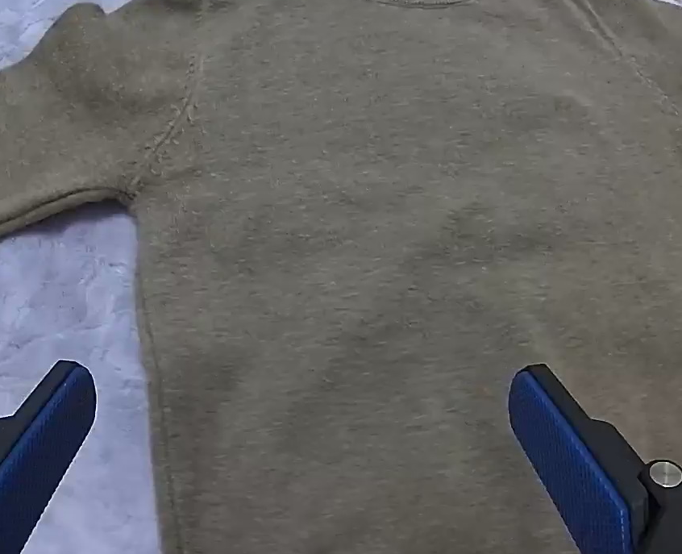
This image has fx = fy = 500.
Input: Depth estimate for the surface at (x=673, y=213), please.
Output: 29.4 cm.
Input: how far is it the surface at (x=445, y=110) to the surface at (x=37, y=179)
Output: 27.0 cm.
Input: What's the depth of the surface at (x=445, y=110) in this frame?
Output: 30.4 cm.
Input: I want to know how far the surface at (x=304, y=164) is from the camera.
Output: 28.5 cm.
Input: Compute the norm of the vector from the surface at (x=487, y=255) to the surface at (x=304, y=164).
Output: 11.8 cm.
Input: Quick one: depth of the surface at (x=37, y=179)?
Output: 27.4 cm.
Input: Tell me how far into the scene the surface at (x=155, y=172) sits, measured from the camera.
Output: 28.0 cm.
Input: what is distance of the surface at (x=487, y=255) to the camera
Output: 27.7 cm.
